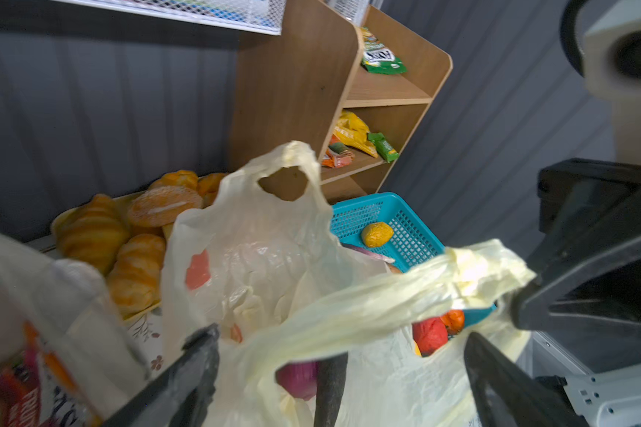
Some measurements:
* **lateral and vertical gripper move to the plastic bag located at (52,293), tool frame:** 19.8 centimetres left / 4.1 centimetres down
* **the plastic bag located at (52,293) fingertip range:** 21.4 centimetres
